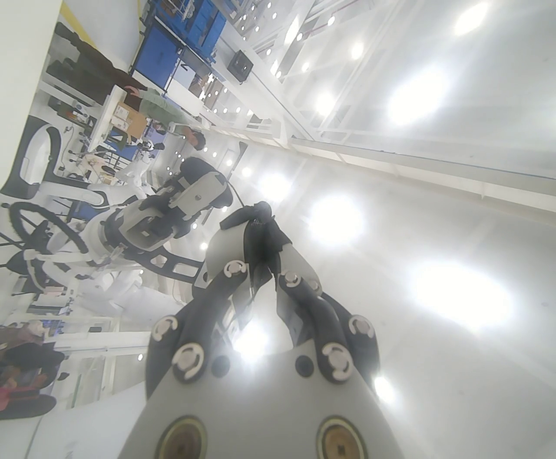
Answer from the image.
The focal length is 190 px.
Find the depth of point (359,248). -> 4.333 metres
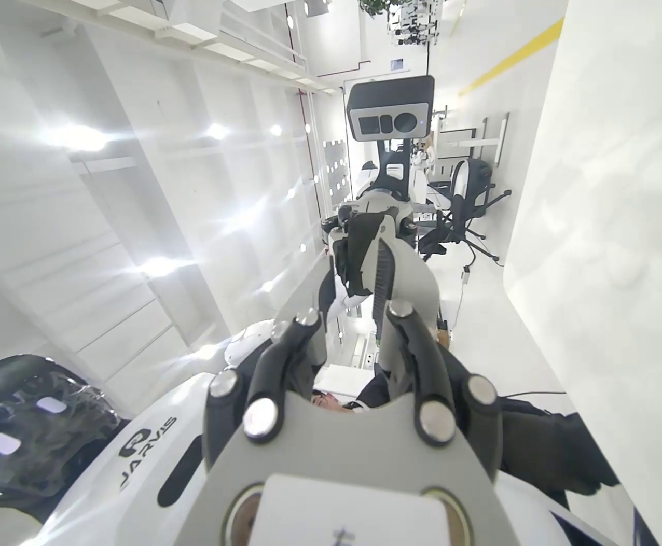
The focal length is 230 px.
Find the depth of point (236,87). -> 4.326 metres
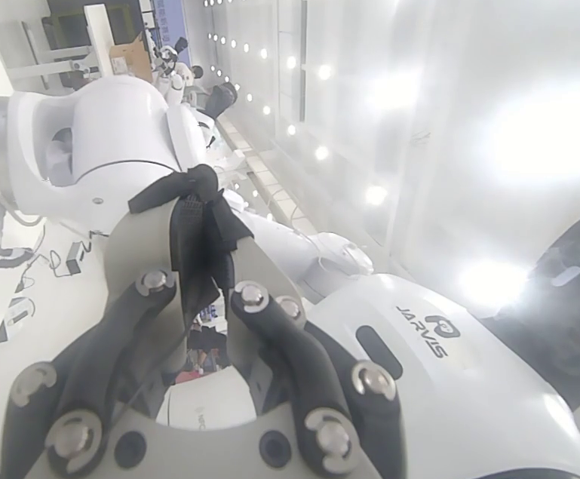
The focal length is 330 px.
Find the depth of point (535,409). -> 0.416 metres
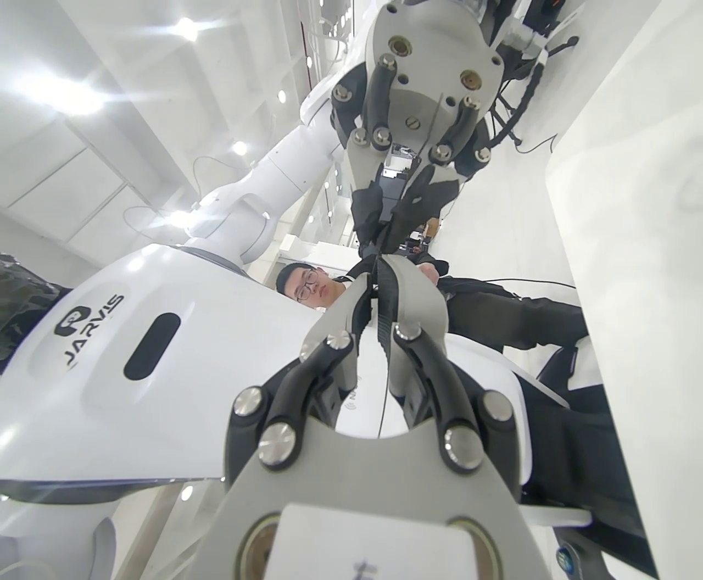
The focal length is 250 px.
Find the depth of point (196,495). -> 3.473 metres
